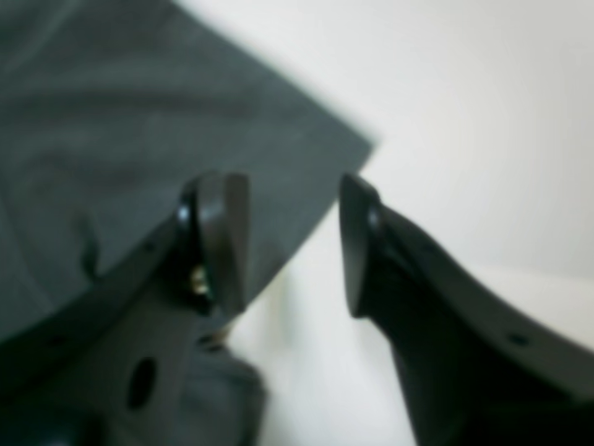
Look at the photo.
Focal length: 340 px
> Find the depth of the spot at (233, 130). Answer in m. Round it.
0.18 m
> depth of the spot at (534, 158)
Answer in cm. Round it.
19 cm
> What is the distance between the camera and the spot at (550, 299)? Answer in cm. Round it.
20 cm
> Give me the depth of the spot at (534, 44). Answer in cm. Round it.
18 cm
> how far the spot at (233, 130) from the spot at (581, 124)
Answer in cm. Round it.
19 cm
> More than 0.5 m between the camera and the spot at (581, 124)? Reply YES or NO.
NO
